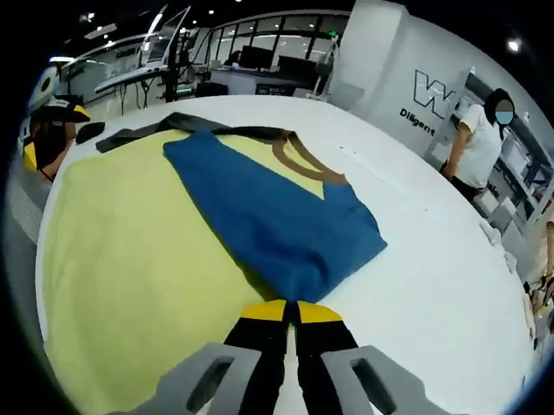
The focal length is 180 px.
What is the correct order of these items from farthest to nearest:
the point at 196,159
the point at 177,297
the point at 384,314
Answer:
1. the point at 196,159
2. the point at 384,314
3. the point at 177,297

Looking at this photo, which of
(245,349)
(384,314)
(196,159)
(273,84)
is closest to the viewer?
(245,349)

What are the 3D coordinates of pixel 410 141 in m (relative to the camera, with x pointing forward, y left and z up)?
(1.815, -1.693, 0.876)

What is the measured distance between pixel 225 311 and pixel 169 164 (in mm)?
194

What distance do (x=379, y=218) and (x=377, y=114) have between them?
8.205 feet

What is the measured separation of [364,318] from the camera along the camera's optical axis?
0.122 metres

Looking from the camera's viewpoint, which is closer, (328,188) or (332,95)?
(328,188)

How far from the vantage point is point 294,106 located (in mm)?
611

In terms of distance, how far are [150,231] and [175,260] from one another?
41mm

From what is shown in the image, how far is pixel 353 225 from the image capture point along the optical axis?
0.193m

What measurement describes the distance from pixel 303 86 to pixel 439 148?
5.913ft

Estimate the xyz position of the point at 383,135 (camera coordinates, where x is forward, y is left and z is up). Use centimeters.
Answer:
(67.7, -46.4, 32.6)

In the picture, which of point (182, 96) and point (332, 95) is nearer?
point (332, 95)

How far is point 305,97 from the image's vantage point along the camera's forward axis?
6.885 ft

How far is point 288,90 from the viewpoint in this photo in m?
1.988

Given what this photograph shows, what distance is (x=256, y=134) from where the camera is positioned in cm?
31.0

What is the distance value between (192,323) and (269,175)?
0.183m

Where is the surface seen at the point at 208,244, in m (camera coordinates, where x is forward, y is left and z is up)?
(0.143, 0.057, -0.030)

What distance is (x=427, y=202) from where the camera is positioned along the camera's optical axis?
0.318 meters

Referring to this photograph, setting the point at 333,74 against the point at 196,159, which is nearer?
the point at 196,159

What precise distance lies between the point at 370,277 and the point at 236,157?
0.715ft

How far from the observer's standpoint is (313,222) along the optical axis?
0.599 ft

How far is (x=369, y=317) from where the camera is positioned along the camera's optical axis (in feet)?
0.402
